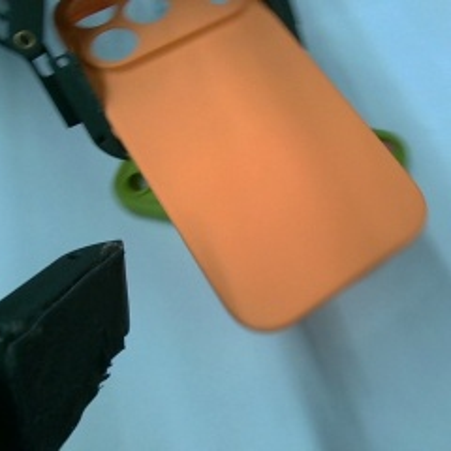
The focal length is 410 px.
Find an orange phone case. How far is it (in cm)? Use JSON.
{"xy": [256, 170], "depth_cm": 13.4}
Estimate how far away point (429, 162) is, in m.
0.230
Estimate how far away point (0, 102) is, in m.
0.253
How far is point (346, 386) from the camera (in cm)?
18.2
